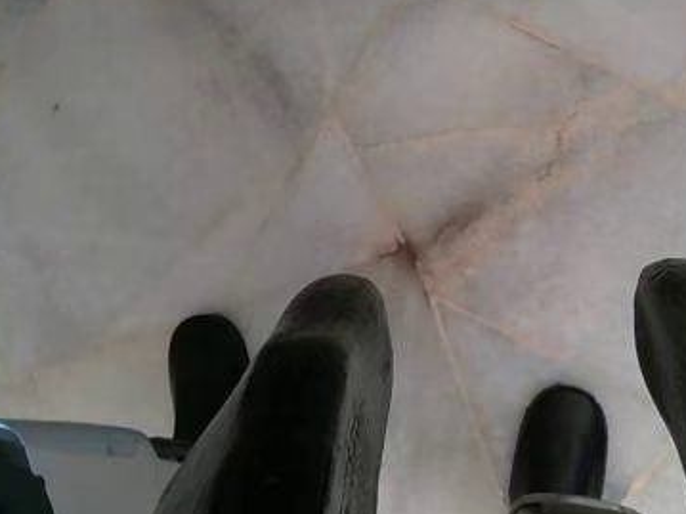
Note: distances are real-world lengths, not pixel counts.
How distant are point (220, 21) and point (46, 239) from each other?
26.2 centimetres

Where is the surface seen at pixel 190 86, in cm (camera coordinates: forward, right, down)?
(73.7, -14.1, -16.0)

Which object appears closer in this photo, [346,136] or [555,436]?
[555,436]

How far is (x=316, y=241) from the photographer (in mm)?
694

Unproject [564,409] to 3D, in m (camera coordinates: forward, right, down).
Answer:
(0.610, 0.179, 0.123)

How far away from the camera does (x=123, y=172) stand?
2.454ft

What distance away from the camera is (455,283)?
2.153ft

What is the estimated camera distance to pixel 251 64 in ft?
2.372

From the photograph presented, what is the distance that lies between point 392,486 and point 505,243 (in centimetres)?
22.5

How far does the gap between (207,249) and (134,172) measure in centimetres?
10.4

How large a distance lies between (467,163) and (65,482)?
1.314 ft

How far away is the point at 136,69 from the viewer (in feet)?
2.469

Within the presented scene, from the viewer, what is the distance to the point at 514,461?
628 mm

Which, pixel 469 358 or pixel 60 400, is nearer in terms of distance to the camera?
pixel 469 358

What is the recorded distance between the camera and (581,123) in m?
0.638

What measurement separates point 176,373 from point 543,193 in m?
0.348

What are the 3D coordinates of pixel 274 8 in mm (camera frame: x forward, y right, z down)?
(721, -63, -232)

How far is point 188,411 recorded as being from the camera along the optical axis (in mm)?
665

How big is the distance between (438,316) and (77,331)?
1.105 feet

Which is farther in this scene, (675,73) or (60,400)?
(60,400)

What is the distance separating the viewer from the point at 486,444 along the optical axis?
63.9 centimetres
